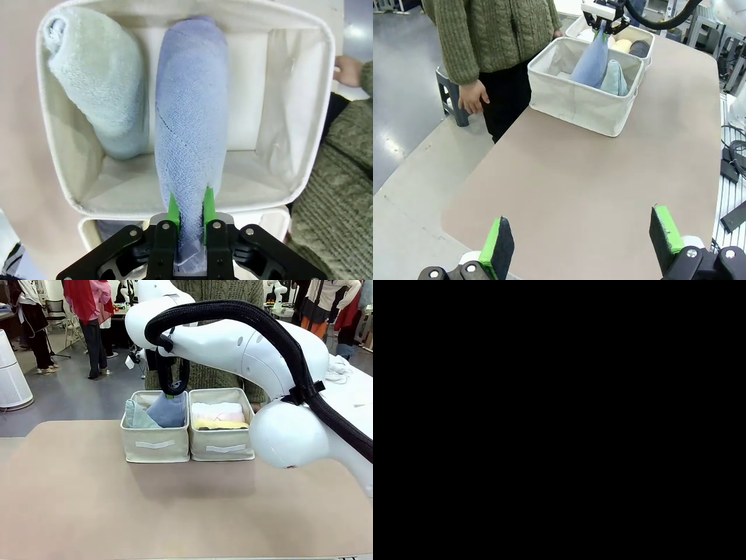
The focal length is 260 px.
how far the baskets located at x=579, y=102 from point x=427, y=254
(Unit: meters) Reply in plain English.
=> The real-world distance between the baskets located at x=579, y=102 and point x=427, y=254 is approximately 1.24 metres.
So how far is the green sweater located at x=491, y=22 from point x=477, y=140 in meters? Reply in plain English.
=> distance from the green sweater located at x=491, y=22 to point x=477, y=140 is roughly 1.19 metres
Has the green sweater located at x=491, y=22 got more than 0.53 metres of space between it and the camera?
=> Yep.
